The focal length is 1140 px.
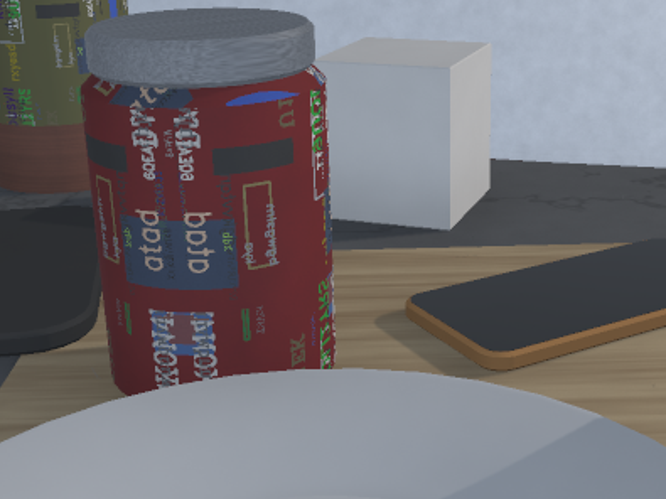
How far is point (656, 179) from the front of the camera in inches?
26.07

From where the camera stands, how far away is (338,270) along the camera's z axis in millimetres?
533

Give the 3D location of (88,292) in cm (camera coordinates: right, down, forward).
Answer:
(-10.3, 1.8, 49.1)

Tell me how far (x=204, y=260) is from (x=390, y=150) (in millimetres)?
229

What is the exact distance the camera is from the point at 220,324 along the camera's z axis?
1.251 ft

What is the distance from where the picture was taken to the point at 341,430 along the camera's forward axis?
0.363 metres

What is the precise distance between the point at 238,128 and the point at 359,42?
285 millimetres

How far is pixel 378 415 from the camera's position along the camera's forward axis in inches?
14.40

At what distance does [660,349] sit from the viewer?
438mm

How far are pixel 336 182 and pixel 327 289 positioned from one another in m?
0.201

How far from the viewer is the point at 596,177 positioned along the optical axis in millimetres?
669

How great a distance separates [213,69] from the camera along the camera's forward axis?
356 millimetres

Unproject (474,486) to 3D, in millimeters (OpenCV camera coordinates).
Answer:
(42, 71, 336)

